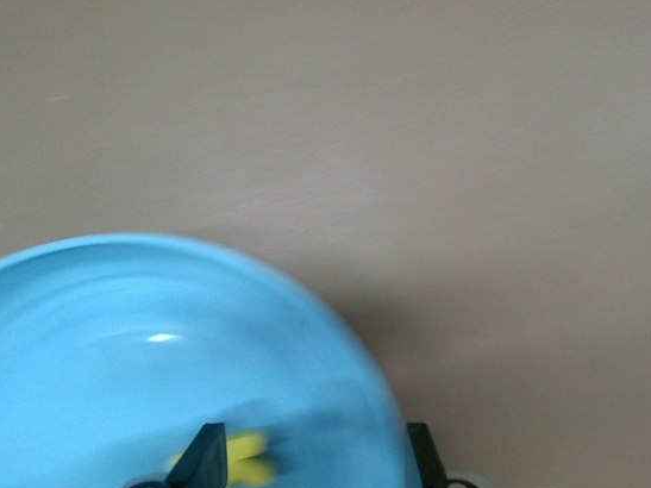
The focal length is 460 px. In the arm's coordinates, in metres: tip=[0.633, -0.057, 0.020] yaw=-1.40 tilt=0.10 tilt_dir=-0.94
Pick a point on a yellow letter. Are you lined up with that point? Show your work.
Yellow letter: at (243, 462)
Spot straight below the gripper: (314, 424)
Error right in the image ≈ -0.028 m
Error up in the image ≈ -0.014 m
Image right, in the arm's axes = (cos(yaw), sin(yaw)) = (cos(-1.40), sin(-1.40)) = (0.170, -0.985)
Image up, in the arm's axes = (-sin(yaw), cos(yaw)) = (0.985, 0.170)
Move = error right * image right + error up * image up = -0.028 * (0.170, -0.985) + (-0.014) * (0.985, 0.170) = (-0.019, 0.025) m
Target = tip + move = (0.633, -0.057) + (-0.019, 0.025) = (0.614, -0.032) m
Length of the move = sqrt((-0.019)^2 + 0.025^2) = 0.031 m
Lined up (within 0.02 m)? 0.031 >= 0.02, so no
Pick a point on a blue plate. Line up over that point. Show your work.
Blue plate: at (102, 371)
Spot straight below the gripper: (314, 424)
Error right in the image ≈ -0.081 m
Error up in the image ≈ 0.023 m
Image right, in the arm's axes = (cos(yaw), sin(yaw)) = (cos(-1.40), sin(-1.40)) = (0.170, -0.985)
Image up, in the arm's axes = (-sin(yaw), cos(yaw)) = (0.985, 0.170)
Move = error right * image right + error up * image up = -0.081 * (0.170, -0.985) + 0.023 * (0.985, 0.170) = (0.009, 0.084) m
Target = tip + move = (0.633, -0.057) + (0.009, 0.084) = (0.642, 0.027) m
Length of the move = sqrt(0.009^2 + 0.084^2) = 0.084 m
Lined up already (within 0.02 m)? 0.084 >= 0.02, so no
